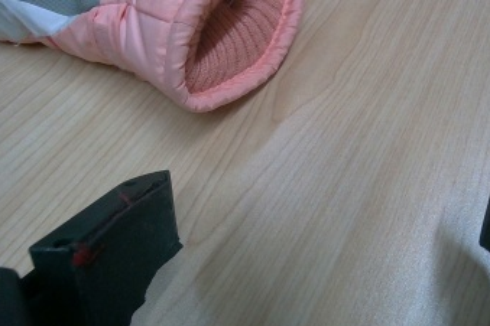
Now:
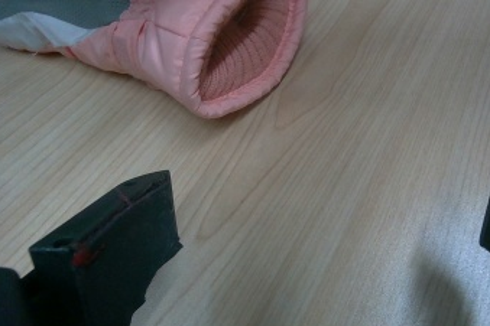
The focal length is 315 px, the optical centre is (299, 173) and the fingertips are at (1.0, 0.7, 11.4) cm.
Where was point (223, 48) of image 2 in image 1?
[213, 33]
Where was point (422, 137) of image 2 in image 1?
[434, 129]
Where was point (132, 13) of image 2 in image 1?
out of view
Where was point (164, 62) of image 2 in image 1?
[146, 51]
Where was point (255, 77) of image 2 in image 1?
[249, 65]
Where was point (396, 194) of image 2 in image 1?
[405, 192]
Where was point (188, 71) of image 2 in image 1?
[172, 60]
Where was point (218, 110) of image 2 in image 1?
[209, 103]
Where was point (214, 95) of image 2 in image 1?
[204, 87]
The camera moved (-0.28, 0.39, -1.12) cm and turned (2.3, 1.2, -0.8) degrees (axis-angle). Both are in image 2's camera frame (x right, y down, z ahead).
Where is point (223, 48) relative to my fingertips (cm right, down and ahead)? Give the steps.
Same point in image 1: (213, 33)
Lens distortion: small
Corrected for the turn = (213, 33) rotated by (-2.3, -1.2, 0.8) degrees = (209, 46)
Disparity in x = 209 - 223 = -14 px
Pixels from centre = 209 - 299 = -90 px
Depth = (focal length * move right - pixels from centre * move ahead) / disparity = (315 * (-0.28) - (-90) * (-1.12)) / (-14) = (-88.2 - 100.8) / (-14) = -189 / (-14) = 13.5 cm
Right of the camera = (x - centre x) * depth / focal length = (223 - 299) * 13.5 / 315 = -3.3 cm
Down from the camera = (y - centre y) * depth / focal length = (48 - 173) * 13.5 / 315 = -5.4 cm
From the fingertips = (right, down, depth) - fingertips = (-3.3, -5.4, 13.5) - (1.0, 0.7, 11.4) = (-4.3, -6.1, 2.1) cm
Between the fingers? no
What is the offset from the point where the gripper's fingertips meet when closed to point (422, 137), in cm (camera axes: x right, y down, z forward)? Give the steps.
Same point in image 1: (434, 129)
Lens distortion: small
Corrected for the turn = (434, 129) rotated by (-2.3, -1.2, 0.8) degrees = (426, 144)
Disparity in y = 144 - 137 = 7 px, too small to triangulate
Depth by eye: about 13.8 cm
Right of the camera = (x - centre x) * depth / focal length = (422 - 299) * 13.8 / 315 = 5.4 cm
Down from the camera = (y - centre y) * depth / focal length = (137 - 173) * 13.8 / 315 = -1.6 cm
From the fingertips = (right, down, depth) - fingertips = (5.4, -1.6, 13.8) - (1.0, 0.7, 11.4) = (4.4, -2.3, 2.4) cm
Between the fingers? no
